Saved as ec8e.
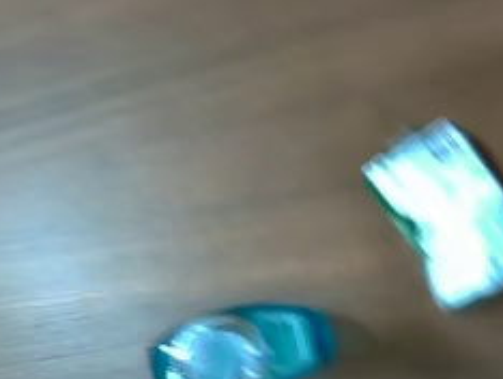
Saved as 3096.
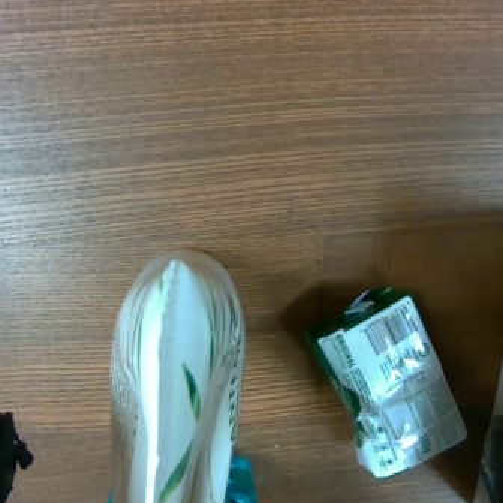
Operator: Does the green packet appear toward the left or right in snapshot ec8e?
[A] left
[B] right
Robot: B
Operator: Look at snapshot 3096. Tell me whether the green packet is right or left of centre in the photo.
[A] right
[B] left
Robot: A
